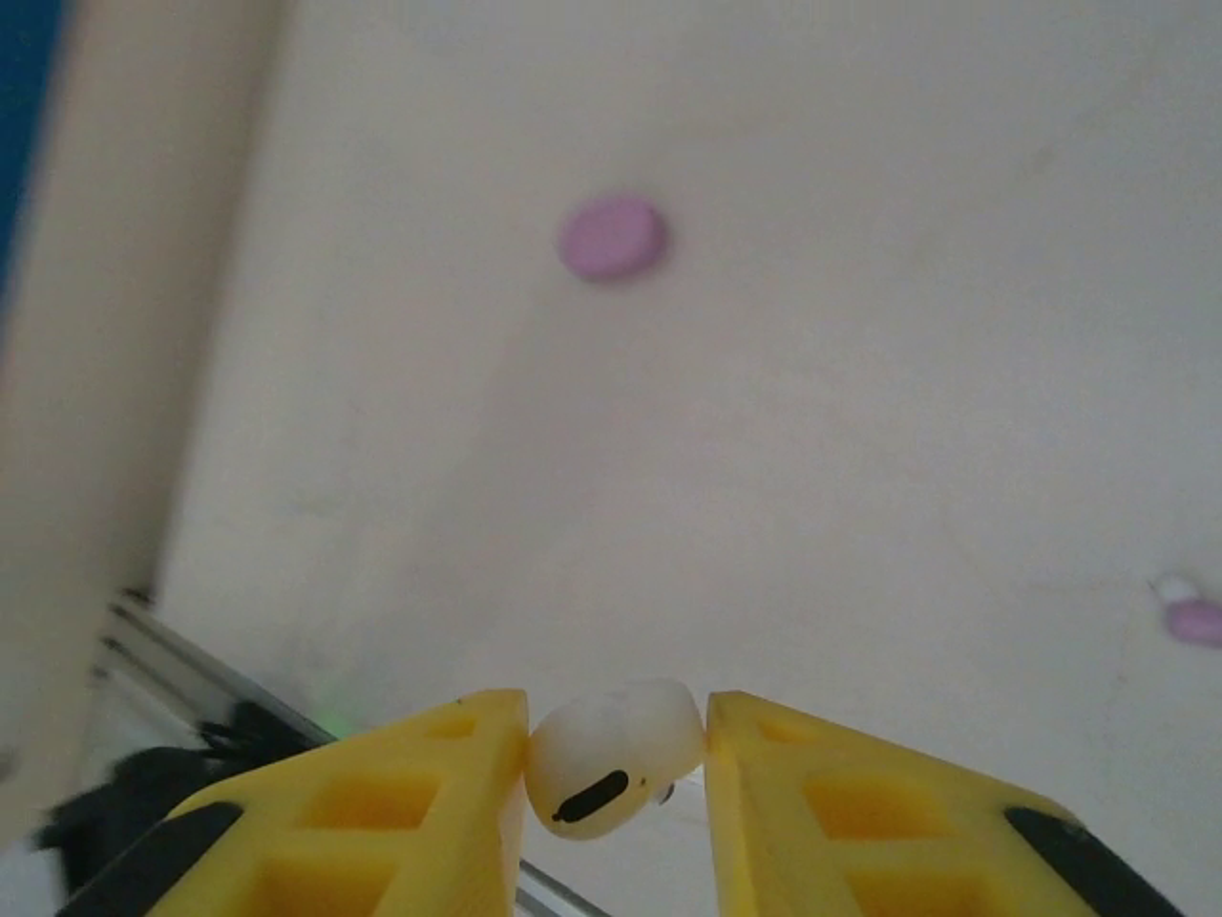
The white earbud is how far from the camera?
About 8.5cm.
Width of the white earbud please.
About 1.4cm.
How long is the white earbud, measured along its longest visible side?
About 2.2cm.
